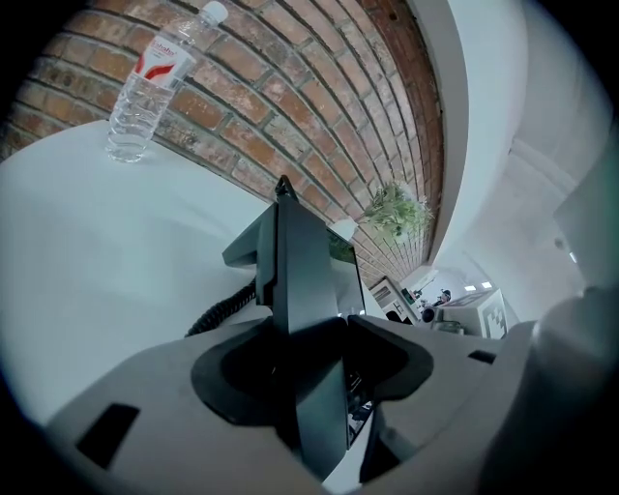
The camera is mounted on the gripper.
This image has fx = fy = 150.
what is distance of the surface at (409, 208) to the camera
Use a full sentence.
The distance from the camera to the surface at (409, 208) is 327 mm.
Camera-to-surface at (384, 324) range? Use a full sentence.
The surface at (384, 324) is at a depth of 87 mm.
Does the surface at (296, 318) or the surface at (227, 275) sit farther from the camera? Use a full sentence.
Of the surface at (296, 318) and the surface at (227, 275), the one farther from the camera is the surface at (227, 275).
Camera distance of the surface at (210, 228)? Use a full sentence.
The surface at (210, 228) lies at roughly 169 mm from the camera.
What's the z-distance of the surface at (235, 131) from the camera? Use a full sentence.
The scene depth at the surface at (235, 131) is 234 mm.
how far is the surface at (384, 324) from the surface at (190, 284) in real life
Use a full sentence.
In the real scene, the surface at (190, 284) and the surface at (384, 324) are separated by 158 mm, point to point.
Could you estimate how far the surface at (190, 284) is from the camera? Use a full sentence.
The distance from the camera to the surface at (190, 284) is 105 mm.
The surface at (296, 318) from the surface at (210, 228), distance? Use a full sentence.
distance from the surface at (296, 318) to the surface at (210, 228) is roughly 163 mm
